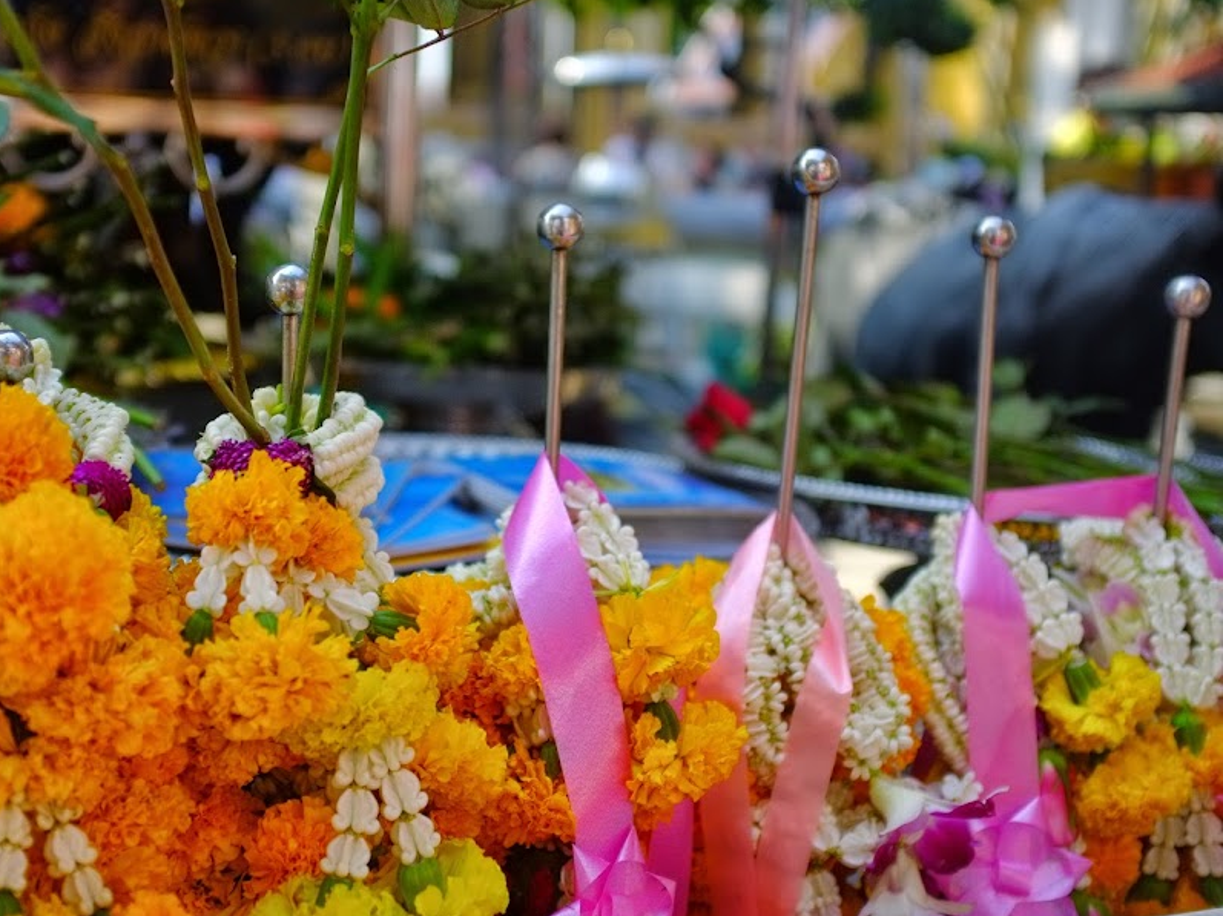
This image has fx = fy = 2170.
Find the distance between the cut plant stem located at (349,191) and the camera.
Somewhere near 68.0 centimeters.
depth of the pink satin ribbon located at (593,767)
70.0 centimeters.
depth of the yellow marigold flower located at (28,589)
59.8 centimeters from the camera.
